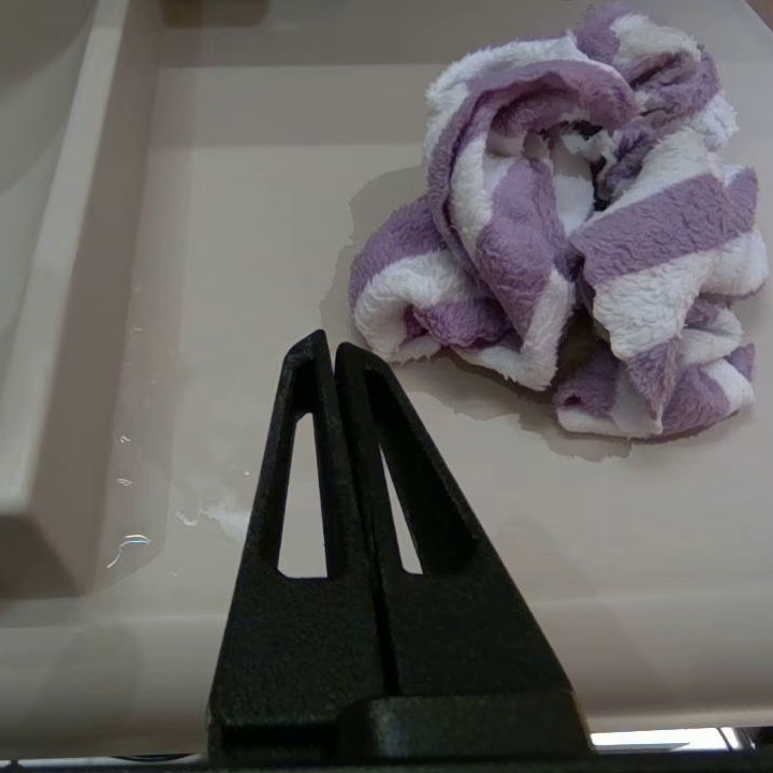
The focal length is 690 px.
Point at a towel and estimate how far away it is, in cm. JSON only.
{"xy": [566, 246], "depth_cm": 23.0}
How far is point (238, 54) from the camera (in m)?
0.390
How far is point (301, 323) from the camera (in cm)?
28.1
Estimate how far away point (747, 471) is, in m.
0.233
